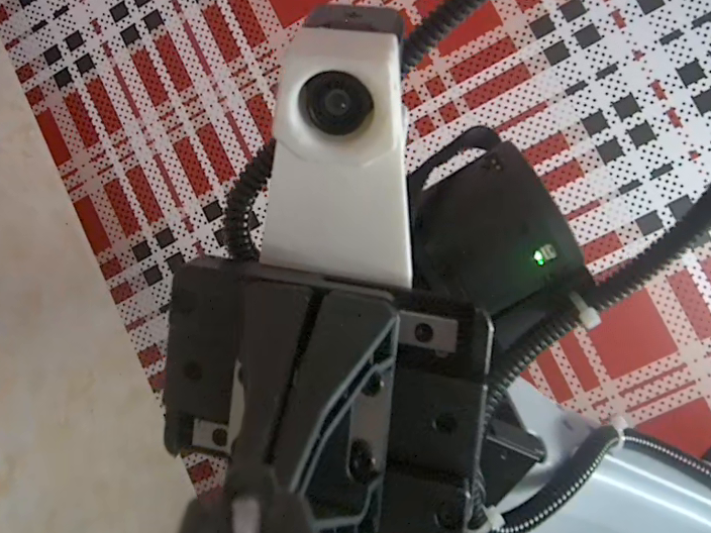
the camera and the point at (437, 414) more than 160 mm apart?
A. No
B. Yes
B.
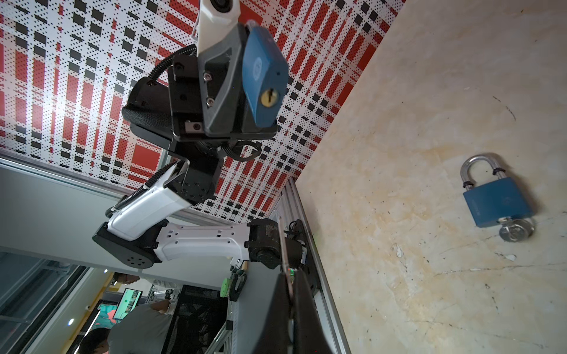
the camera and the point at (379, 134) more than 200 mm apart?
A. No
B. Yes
B.
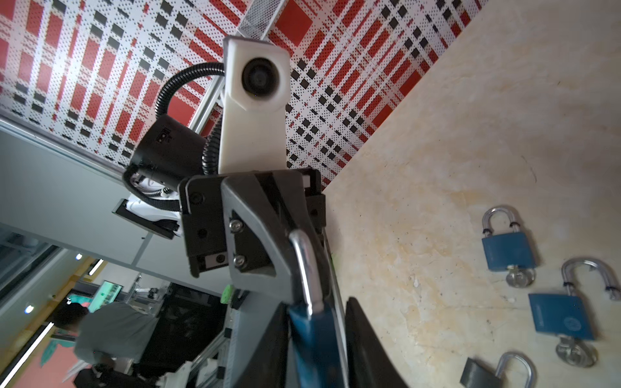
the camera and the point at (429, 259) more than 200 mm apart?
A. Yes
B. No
A.
